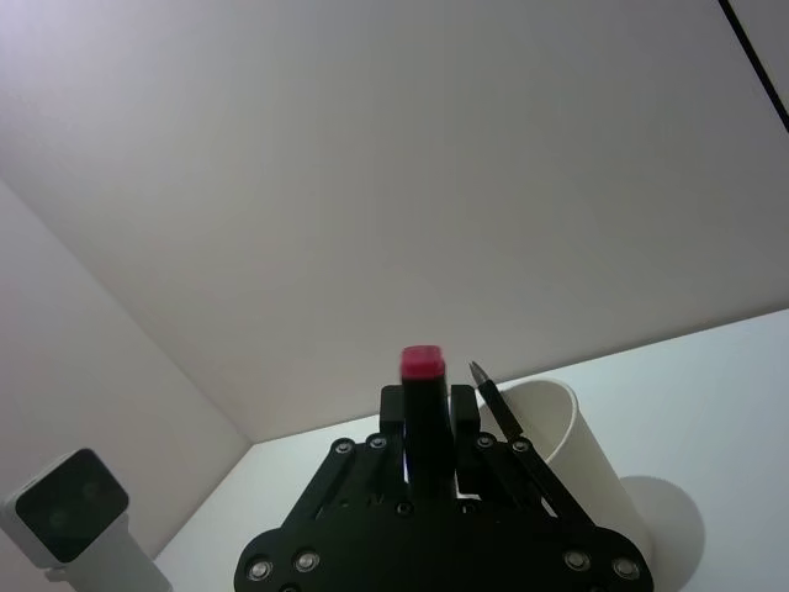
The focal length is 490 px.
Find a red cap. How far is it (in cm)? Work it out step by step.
Position in the image: (421, 363)
Edge pixels: (401, 362), (444, 362)
Size in the image = 444 − 401 = 43 px
Physical size ≈ 1.3 cm
Depth = focal length × physical size / size in the image = 490 × 1.3 / 43 = 14.8 cm
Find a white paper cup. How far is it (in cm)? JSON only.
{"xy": [544, 406], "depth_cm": 30.7}
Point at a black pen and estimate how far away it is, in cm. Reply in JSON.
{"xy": [494, 395], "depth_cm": 31.4}
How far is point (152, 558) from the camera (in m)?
0.828
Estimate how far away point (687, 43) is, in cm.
31.7
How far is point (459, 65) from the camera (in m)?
0.392
